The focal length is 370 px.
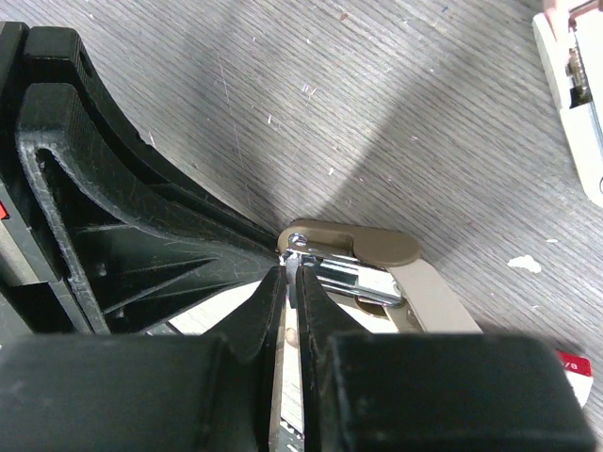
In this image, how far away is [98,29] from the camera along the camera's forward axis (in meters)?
0.178

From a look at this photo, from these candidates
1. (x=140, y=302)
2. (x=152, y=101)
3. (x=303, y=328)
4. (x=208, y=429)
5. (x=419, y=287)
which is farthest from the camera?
(x=152, y=101)

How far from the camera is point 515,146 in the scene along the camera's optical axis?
12.3 cm

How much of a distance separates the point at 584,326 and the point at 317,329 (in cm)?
11.9

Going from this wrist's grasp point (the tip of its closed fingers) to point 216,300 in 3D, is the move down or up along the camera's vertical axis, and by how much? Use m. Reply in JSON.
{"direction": "down", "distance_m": 0.026}

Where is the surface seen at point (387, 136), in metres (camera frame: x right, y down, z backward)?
(0.035, -0.036, -0.140)

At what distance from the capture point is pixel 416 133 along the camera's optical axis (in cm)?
13.5

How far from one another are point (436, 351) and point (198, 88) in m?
0.165

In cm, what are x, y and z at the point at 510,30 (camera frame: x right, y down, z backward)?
(6.5, -6.0, -11.1)

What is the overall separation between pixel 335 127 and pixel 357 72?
0.022 m

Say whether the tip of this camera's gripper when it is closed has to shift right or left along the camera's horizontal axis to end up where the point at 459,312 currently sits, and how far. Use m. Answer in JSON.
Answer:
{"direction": "right", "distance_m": 0.052}

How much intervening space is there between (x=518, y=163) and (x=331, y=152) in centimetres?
6.8

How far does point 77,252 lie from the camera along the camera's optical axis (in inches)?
4.12

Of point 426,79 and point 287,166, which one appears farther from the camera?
point 287,166

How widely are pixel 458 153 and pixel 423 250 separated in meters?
0.043

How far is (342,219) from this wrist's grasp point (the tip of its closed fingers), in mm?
35

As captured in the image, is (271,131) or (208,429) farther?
(271,131)

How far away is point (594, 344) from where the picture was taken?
0.140m

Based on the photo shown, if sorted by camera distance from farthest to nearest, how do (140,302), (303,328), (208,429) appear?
(140,302) > (303,328) > (208,429)

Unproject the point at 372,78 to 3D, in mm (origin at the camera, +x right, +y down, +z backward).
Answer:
(28, -55, -134)

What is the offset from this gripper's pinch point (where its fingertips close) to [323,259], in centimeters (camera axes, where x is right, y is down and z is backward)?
(1.3, -0.6, -0.5)

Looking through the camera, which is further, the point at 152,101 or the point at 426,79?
the point at 152,101

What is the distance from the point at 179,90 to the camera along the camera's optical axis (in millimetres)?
173

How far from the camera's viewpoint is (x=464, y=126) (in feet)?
0.418

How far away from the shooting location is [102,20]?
0.572 ft

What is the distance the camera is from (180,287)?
0.158m

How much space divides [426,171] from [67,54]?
12.1 centimetres
